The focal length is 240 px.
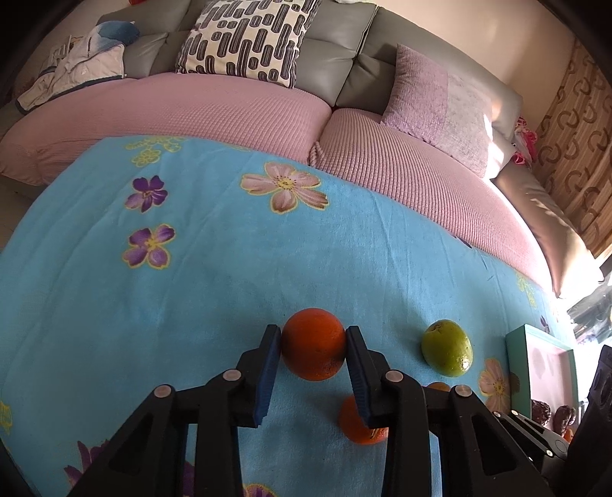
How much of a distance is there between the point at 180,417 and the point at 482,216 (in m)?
0.523

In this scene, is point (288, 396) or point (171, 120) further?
point (171, 120)

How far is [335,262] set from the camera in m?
0.191

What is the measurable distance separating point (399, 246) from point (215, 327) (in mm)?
188

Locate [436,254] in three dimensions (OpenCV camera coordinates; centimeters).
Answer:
(14.5, -1.8, 24.3)

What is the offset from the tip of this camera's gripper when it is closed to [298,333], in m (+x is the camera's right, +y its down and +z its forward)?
(-0.005, -0.003, -0.017)

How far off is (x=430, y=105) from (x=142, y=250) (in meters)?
0.725

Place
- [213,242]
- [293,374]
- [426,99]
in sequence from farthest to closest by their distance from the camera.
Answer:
[426,99] > [213,242] > [293,374]

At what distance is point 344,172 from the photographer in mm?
331

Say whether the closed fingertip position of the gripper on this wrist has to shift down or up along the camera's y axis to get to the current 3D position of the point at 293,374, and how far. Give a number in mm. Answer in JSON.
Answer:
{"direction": "down", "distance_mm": 29}

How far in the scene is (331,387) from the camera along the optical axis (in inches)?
5.29

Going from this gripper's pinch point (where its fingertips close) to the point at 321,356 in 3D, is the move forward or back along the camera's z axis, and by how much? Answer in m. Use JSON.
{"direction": "back", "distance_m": 0.022}

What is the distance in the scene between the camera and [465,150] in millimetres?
512

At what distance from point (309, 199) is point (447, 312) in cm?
17.8

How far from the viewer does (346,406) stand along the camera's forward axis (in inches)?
4.75

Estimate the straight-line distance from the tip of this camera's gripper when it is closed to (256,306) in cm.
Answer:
4.1

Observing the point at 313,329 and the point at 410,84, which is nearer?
the point at 313,329

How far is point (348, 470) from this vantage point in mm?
104

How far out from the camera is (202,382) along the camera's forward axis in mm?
112

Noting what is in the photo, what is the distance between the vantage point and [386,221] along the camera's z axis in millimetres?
244

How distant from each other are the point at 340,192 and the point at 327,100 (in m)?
0.643

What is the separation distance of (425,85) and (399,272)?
0.650 m

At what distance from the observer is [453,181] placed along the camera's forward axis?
1.348 ft

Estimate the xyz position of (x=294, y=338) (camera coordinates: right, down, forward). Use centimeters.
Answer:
(-0.8, 3.4, 11.3)

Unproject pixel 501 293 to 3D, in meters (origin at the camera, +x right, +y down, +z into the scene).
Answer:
(0.273, 0.034, 0.252)

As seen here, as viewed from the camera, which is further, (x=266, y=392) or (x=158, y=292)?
(x=158, y=292)

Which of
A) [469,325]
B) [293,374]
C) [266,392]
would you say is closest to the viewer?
[266,392]
